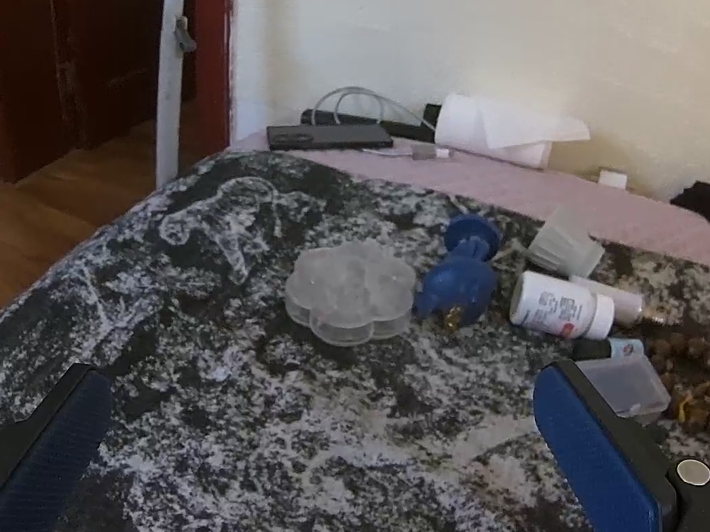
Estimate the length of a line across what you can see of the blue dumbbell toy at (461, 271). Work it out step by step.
True size ≈ 4.6 cm
Opposite edges: (439, 262), (495, 285)
Apparent size = √((495 - 439)² + (285 - 262)²) = 61 px
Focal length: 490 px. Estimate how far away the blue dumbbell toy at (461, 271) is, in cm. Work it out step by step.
Distance = focal length · true size / apparent size = 490 · 4.6 / 61 = 37.0 cm
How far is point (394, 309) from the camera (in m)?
0.345
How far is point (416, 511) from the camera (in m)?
0.223
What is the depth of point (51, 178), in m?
1.479
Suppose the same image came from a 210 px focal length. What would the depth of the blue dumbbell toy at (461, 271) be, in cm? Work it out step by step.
Distance = focal length · true size / apparent size = 210 · 4.6 / 61 = 15.8 cm
